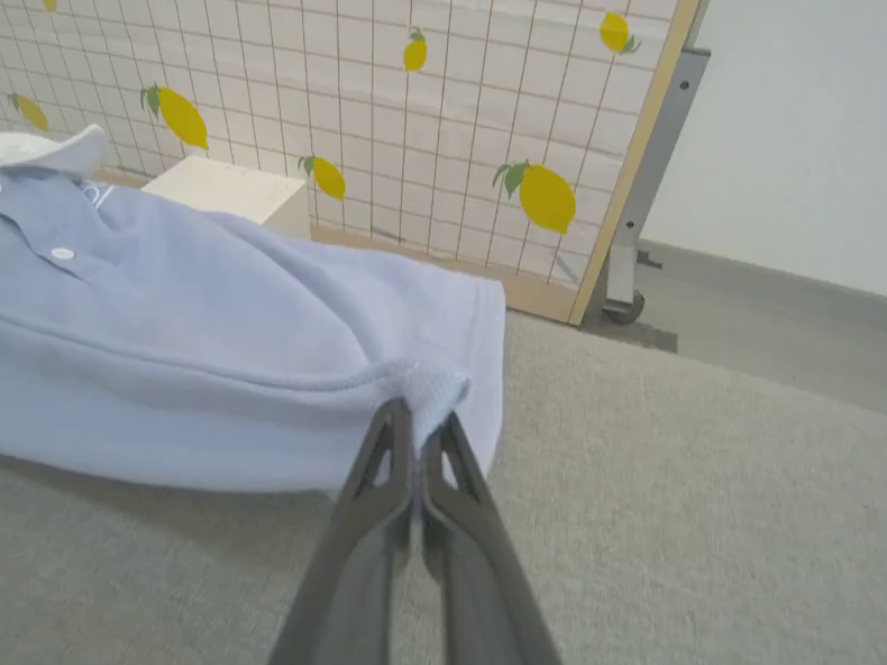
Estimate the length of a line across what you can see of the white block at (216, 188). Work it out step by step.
Real size ≈ 24.1 cm
Opposite edges: (161, 175), (307, 211)
Size in the image = sqrt((307 - 161)^2 + (211 - 175)^2) = 150 px
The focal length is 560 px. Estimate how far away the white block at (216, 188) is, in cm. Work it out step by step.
Depth = focal length * real size / size in the image = 560 * 24.1 / 150 = 90.0 cm
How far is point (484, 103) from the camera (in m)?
0.716
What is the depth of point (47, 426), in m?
0.220
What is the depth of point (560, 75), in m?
0.664
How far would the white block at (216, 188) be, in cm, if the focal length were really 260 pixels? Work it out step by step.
Depth = focal length * real size / size in the image = 260 * 24.1 / 150 = 41.8 cm
